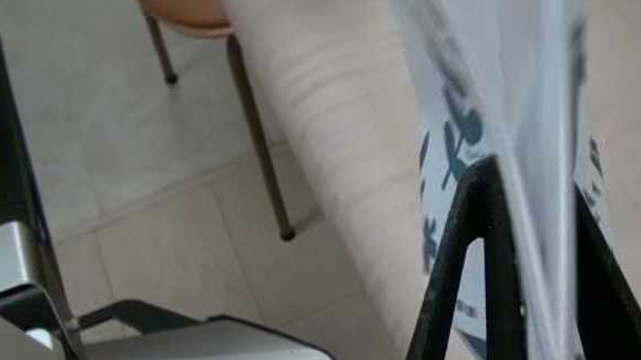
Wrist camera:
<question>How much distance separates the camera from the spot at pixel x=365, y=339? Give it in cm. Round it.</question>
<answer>Somewhere near 112cm.</answer>
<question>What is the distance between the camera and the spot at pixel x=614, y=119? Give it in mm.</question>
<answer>Maybe 344mm.</answer>
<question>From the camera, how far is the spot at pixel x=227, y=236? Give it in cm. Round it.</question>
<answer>126cm, roughly.</answer>
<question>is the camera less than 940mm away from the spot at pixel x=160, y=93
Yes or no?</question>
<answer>no</answer>
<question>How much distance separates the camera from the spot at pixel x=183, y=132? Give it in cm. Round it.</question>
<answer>139cm or so.</answer>
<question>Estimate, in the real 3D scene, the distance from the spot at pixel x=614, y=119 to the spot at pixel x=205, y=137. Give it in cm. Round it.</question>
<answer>That's roughly 109cm.</answer>
